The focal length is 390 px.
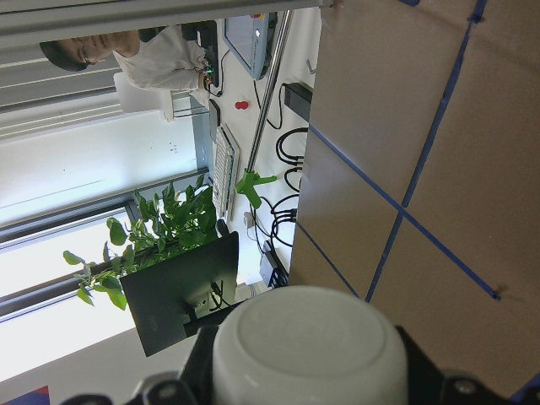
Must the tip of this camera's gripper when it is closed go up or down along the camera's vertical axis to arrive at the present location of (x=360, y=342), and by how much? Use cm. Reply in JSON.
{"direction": "up", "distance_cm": 2.0}

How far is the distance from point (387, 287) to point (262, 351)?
1.829 ft

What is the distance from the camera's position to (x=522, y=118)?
1.174 feet

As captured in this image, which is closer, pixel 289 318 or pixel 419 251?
pixel 289 318

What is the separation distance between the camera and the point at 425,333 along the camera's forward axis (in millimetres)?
577

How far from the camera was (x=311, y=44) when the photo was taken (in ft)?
2.360

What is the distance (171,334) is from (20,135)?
2784 millimetres

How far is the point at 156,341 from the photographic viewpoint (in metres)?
1.164

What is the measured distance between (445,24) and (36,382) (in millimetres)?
2752

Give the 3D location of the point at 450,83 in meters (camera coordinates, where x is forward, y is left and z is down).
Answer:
(0.415, -0.187, -0.124)

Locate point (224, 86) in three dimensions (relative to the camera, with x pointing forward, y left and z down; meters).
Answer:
(1.169, 0.150, -0.340)

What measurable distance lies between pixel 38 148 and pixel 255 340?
146.95 inches

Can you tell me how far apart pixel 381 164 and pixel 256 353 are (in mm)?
476

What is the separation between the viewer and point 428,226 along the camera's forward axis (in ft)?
1.662

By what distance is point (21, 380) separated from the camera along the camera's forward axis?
7.494 ft

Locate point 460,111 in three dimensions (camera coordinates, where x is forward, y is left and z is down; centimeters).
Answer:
(41.3, -19.7, -9.4)

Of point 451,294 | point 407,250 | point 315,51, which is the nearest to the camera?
point 451,294

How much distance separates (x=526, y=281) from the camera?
40.5cm

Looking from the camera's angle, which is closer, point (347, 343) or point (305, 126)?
point (347, 343)

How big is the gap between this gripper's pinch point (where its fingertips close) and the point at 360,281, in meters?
0.561

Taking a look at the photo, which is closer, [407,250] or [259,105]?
[407,250]

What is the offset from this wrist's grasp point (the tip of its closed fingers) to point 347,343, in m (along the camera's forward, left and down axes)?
(-0.050, -0.009, -0.020)

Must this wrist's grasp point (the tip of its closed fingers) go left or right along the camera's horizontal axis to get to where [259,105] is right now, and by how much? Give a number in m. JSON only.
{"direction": "left", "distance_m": 0.050}

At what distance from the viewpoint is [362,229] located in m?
0.641

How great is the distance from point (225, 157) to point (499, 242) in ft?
3.167

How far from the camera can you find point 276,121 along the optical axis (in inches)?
36.70

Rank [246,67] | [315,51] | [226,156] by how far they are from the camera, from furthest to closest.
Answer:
1. [226,156]
2. [246,67]
3. [315,51]
